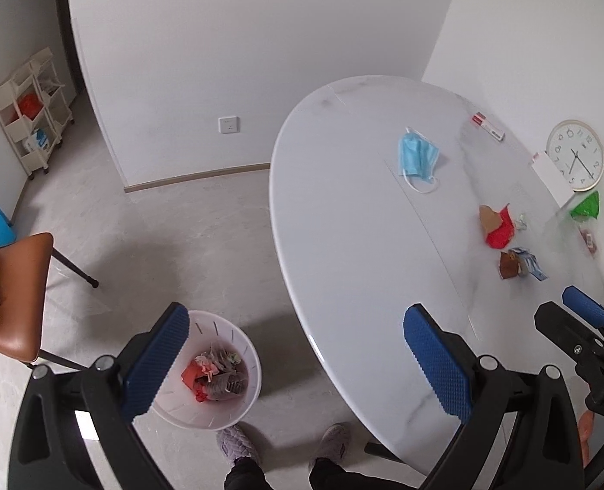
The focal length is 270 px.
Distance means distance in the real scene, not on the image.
Say how far the point at 269,345 is from the point at 498,269.
Answer:
Roughly 84.9 cm.
What depth would a depth sensor at the camera report for the point at 271,40?
Answer:
About 83.1 cm from the camera.
What distance is the point at 512,318 from the camera at?
Answer:
33.9 cm, roughly.
For this image, determine the depth of the point at 498,269.
Answer:
The depth is 38.8 cm.
